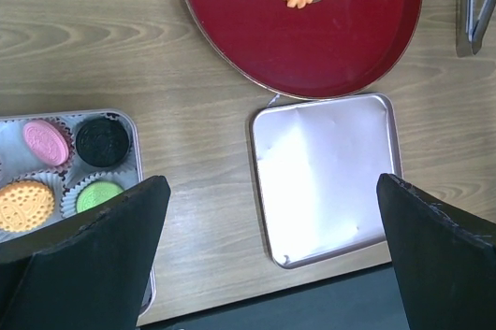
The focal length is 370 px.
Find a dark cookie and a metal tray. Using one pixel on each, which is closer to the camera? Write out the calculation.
Dark cookie: at (102, 145), depth ≈ 34.0 cm
Metal tray: at (323, 152), depth ≈ 43.5 cm
Comparison: 34.0 < 43.5
Answer: dark cookie
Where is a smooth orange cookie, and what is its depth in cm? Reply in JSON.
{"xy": [21, 206], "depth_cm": 30.8}
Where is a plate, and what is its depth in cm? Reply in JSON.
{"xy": [329, 48], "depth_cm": 43.6}
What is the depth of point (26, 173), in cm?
32.1
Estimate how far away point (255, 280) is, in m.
0.408
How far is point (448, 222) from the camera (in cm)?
9.1
